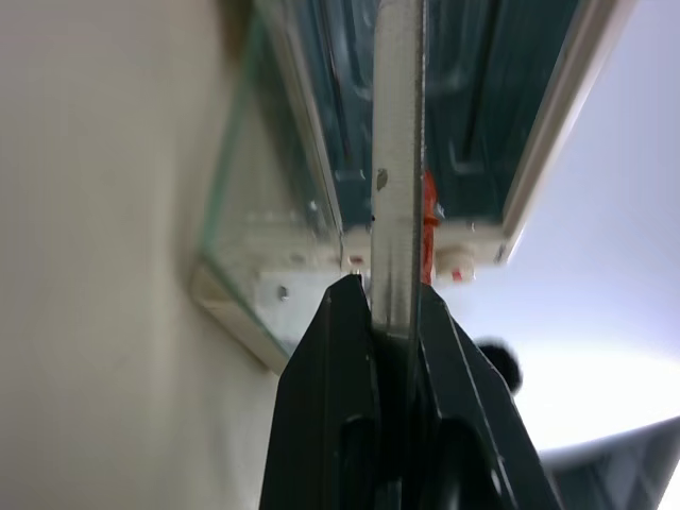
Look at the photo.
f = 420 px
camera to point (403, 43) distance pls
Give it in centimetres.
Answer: about 6.4 centimetres
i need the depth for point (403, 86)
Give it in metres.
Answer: about 0.064 metres
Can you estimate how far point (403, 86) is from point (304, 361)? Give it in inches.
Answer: about 1.8 inches
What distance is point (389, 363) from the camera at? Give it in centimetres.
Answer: about 6.5 centimetres
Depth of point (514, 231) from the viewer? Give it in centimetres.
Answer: about 32.3 centimetres
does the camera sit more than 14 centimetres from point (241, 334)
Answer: yes
